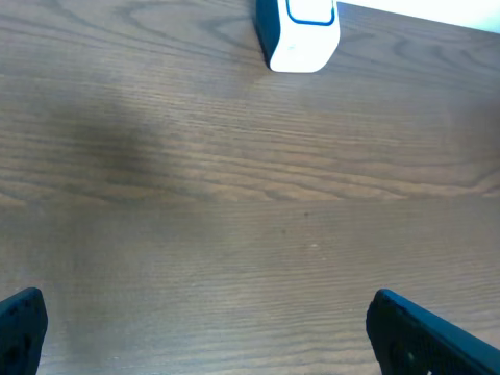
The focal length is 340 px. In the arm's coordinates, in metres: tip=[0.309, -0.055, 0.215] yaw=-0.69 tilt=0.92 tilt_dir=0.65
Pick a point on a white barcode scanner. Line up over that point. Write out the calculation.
White barcode scanner: pixel (298, 22)
Spot straight below the gripper: (128, 330)
Error right in the image: about 0.157 m
Error up in the image: about 0.344 m
Image right, in the arm's axes = (cos(yaw), sin(yaw)) = (cos(-0.69), sin(-0.69)) = (0.771, -0.637)
Image up, in the arm's axes = (-sin(yaw), cos(yaw)) = (0.637, 0.771)
Move = error right * image right + error up * image up = 0.157 * (0.771, -0.637) + 0.344 * (0.637, 0.771) = (0.340, 0.165) m
Target = tip + move = (0.309, -0.055) + (0.340, 0.165) = (0.649, 0.110) m
Length of the move = sqrt(0.340^2 + 0.165^2) = 0.378 m
Already lined up (within 0.02 m)? 0.378 >= 0.02, so no
